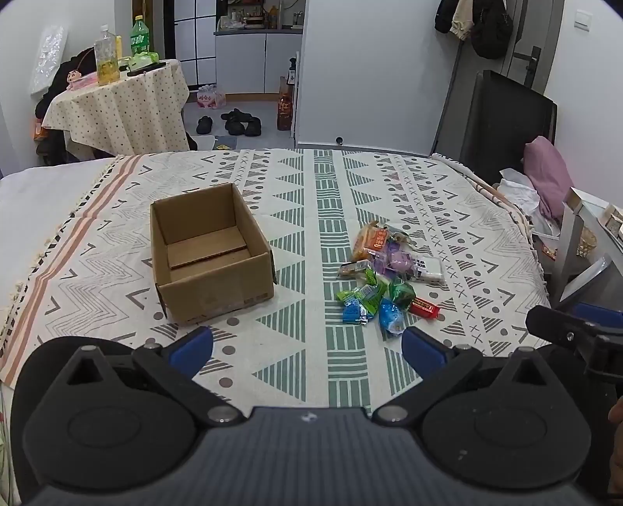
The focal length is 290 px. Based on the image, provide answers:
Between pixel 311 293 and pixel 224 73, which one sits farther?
pixel 224 73

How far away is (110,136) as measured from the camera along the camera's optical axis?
0.743 metres

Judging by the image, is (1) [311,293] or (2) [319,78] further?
(2) [319,78]

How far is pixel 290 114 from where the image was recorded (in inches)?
73.48

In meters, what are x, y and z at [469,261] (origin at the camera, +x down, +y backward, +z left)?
(0.004, -0.515, -0.320)

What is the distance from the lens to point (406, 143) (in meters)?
1.704

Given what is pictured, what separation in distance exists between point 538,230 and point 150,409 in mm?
958

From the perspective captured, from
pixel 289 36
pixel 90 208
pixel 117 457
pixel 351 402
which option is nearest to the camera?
pixel 117 457

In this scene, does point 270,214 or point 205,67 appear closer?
point 270,214

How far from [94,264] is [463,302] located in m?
0.680

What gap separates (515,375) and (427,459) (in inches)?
1.81

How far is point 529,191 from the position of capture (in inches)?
26.54

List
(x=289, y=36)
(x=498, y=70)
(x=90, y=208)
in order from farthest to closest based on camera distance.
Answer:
(x=289, y=36) → (x=498, y=70) → (x=90, y=208)

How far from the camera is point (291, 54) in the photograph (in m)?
2.174

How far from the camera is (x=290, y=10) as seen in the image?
213.1 centimetres

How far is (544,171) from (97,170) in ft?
4.576

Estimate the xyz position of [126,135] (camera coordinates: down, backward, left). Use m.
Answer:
(-0.424, -0.779, 0.617)

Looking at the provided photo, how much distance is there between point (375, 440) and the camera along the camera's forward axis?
0.051 meters

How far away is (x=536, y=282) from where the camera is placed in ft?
1.513

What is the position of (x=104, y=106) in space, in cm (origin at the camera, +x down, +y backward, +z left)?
(-49.6, -66.8, 65.8)

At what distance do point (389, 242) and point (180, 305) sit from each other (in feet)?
1.168

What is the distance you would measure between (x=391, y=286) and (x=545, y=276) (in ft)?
1.704

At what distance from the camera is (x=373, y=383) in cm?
34.9
